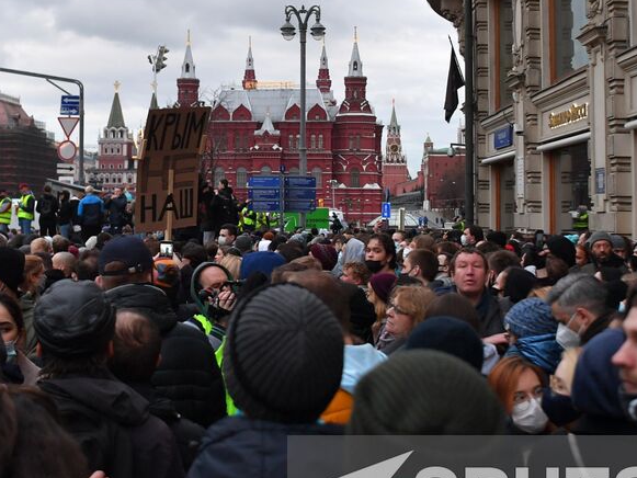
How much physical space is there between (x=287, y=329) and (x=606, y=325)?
248 cm

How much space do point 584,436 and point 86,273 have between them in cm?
578

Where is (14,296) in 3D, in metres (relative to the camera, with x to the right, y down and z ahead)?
(-2.00, 0.38, 6.19)

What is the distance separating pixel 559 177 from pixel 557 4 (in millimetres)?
3893

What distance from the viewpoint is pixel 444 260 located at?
37.9 feet

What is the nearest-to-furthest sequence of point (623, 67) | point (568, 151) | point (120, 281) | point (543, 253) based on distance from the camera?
point (120, 281) < point (543, 253) < point (623, 67) < point (568, 151)

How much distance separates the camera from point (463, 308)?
4657 millimetres

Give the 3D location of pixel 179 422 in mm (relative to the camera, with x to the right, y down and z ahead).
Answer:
(-600, 780, 4123)

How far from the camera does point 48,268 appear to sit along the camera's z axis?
29.6ft

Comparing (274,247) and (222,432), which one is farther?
(274,247)

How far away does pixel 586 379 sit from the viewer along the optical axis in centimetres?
298

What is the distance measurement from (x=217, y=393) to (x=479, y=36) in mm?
24967

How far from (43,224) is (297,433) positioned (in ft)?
52.7

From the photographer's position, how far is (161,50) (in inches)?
1161

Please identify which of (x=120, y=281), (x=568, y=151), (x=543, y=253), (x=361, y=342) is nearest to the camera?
(x=361, y=342)

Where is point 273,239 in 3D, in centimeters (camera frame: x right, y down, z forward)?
(-73, 0, 1522)

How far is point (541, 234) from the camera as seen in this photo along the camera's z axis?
1702cm

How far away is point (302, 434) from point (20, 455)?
0.70 m

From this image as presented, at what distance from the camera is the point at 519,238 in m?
20.9

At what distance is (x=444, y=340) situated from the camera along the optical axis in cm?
365

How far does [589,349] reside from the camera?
3.09 meters

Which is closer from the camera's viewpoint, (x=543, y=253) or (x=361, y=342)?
(x=361, y=342)

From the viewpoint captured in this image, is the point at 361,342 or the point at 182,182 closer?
the point at 361,342
